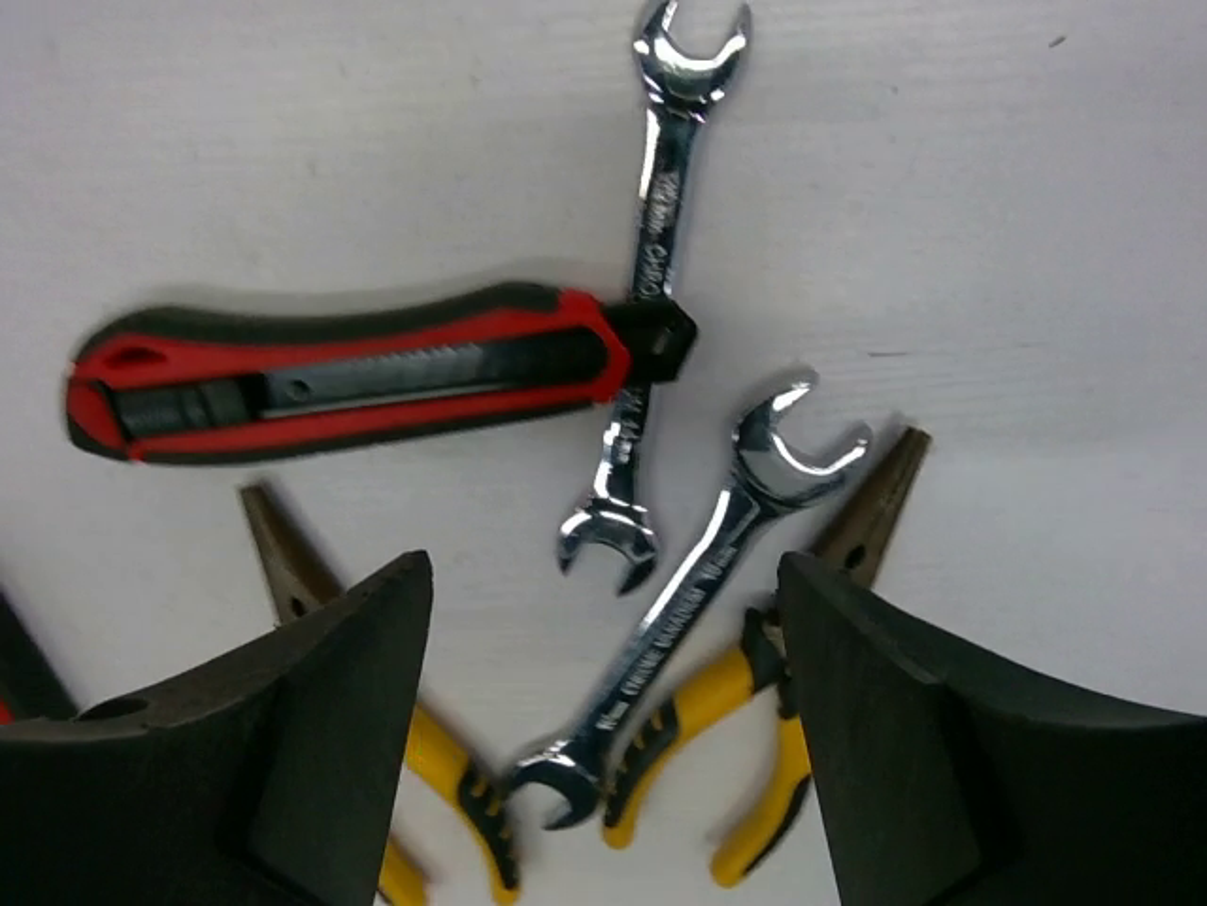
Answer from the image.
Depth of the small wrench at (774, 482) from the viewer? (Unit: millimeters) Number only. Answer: 195
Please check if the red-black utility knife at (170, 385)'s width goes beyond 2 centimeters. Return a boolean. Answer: True
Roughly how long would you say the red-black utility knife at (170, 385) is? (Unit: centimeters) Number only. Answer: 15.2
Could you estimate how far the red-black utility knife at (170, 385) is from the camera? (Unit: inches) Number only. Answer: 7.0
